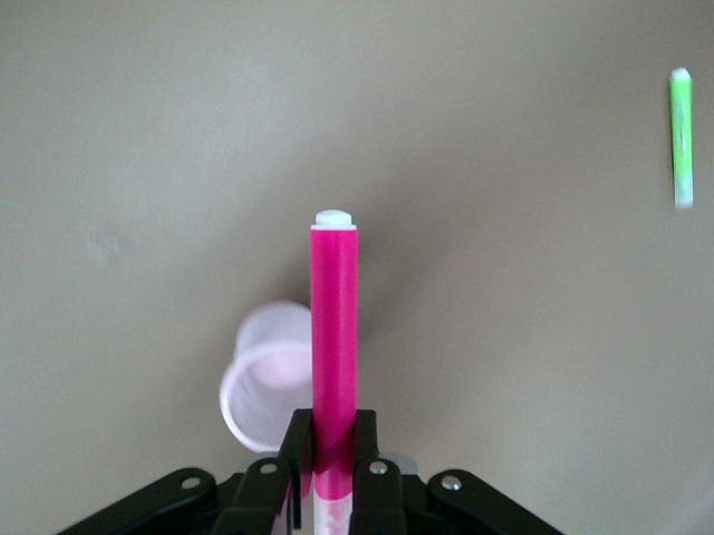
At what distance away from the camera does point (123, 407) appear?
374 mm

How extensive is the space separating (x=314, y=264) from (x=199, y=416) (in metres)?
0.32

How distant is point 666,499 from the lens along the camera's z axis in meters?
0.54

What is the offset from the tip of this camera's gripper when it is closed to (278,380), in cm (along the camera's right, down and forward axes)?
(-6.4, 3.6, 22.6)

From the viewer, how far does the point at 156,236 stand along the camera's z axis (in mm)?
350

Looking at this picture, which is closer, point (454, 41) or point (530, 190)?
point (454, 41)

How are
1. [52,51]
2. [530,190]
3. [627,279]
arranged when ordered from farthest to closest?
1. [627,279]
2. [530,190]
3. [52,51]

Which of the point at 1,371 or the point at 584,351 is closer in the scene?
the point at 1,371

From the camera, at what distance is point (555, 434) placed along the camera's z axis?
479 millimetres

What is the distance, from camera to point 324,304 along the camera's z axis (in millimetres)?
131

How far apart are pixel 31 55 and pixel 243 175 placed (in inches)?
6.50

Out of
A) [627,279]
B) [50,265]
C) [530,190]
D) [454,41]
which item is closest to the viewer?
[50,265]

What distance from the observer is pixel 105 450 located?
0.38 m

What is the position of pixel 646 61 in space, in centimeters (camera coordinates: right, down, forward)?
(27.0, -19.9, 40.4)

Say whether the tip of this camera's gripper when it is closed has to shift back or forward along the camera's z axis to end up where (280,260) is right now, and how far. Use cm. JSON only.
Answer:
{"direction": "forward", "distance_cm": 21.1}

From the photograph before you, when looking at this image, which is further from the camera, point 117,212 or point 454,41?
point 454,41

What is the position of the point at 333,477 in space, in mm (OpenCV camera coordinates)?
(-9, 69, 145)

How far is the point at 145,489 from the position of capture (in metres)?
0.11

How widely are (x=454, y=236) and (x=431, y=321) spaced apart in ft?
0.28

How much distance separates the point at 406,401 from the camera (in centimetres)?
43.0

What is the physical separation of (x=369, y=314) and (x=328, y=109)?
0.18 metres

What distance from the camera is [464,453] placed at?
18.06 inches

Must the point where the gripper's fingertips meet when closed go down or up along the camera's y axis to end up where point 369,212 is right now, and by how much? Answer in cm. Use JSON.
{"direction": "up", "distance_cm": 11.5}

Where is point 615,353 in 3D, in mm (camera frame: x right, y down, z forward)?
(280, 90, 472)

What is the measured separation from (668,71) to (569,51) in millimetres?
109

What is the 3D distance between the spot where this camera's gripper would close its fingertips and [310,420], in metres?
0.02

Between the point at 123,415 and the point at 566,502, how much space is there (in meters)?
0.49
